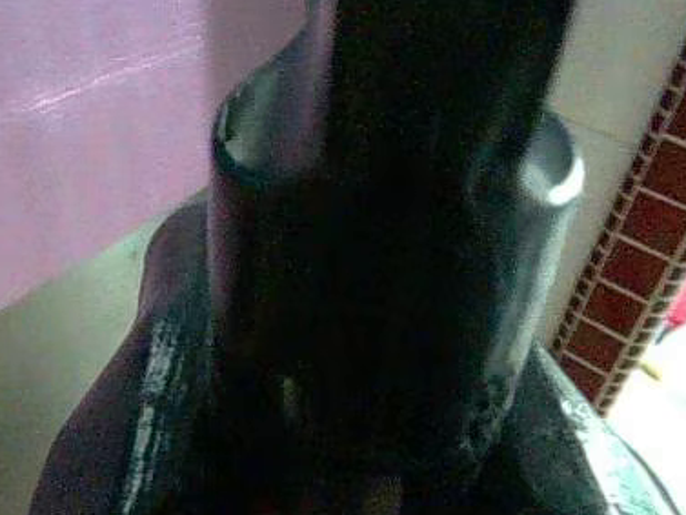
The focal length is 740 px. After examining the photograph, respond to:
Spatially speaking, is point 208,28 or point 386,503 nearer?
point 386,503

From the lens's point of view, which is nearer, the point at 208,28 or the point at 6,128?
the point at 6,128

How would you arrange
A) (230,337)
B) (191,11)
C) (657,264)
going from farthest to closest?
1. (657,264)
2. (191,11)
3. (230,337)

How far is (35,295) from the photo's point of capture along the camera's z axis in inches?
19.06

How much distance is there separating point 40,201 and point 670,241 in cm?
46.1

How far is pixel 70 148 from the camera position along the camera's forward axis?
446mm

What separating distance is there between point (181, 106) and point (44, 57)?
0.123 metres

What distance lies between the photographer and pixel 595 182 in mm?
615

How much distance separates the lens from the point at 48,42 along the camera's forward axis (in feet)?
1.303

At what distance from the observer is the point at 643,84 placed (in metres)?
0.550

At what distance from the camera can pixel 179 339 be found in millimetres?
65

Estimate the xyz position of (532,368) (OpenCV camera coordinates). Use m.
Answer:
(0.017, 0.010, 0.070)

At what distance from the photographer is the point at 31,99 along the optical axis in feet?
1.333

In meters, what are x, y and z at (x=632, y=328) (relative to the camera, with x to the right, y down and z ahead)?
(0.243, 0.060, 0.659)

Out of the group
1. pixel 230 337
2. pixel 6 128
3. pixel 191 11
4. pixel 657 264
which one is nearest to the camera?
pixel 230 337

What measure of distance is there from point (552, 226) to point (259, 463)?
1.20 inches

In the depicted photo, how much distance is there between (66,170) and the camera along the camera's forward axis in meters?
0.451

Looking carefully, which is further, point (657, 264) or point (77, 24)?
point (657, 264)

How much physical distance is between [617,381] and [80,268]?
484 mm

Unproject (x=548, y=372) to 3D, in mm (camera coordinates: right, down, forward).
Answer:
(18, 10, 70)

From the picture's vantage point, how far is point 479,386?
59mm

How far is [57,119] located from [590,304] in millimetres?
474
